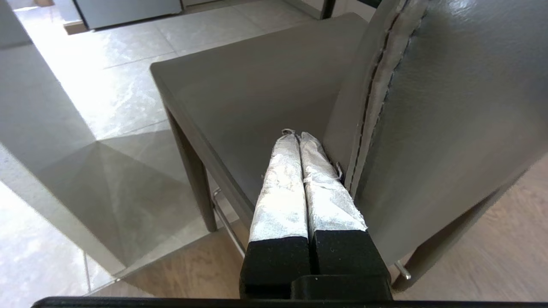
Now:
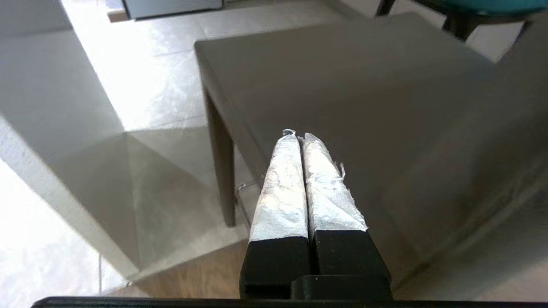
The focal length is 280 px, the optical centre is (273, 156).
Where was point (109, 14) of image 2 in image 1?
[66, 26]
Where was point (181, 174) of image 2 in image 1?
[157, 175]
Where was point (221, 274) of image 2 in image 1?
[204, 260]
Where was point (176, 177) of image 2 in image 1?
[152, 178]
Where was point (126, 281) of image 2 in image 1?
[114, 278]
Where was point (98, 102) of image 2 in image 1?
[67, 113]
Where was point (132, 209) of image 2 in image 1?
[112, 212]
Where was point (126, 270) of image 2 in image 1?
[113, 268]
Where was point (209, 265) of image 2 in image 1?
[191, 254]
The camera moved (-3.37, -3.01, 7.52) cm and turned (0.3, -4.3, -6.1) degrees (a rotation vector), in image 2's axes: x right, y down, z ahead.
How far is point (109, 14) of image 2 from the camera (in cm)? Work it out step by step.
Same point in image 1: (66, 26)
Lens distortion: small
Corrected for the turn = (66, 26) rotated by (-0.3, 4.3, 6.1) degrees = (111, 15)
Disparity in x = 111 - 109 = 2 px, too small to triangulate
Depth by eye: about 175.8 cm
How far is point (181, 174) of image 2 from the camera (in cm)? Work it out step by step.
Same point in image 1: (157, 175)
Lens distortion: small
Corrected for the turn = (157, 175) rotated by (-0.3, 4.3, 6.1) degrees = (179, 165)
Disparity in y = 165 - 174 = -9 px, too small to triangulate
Depth by eye: about 98.8 cm
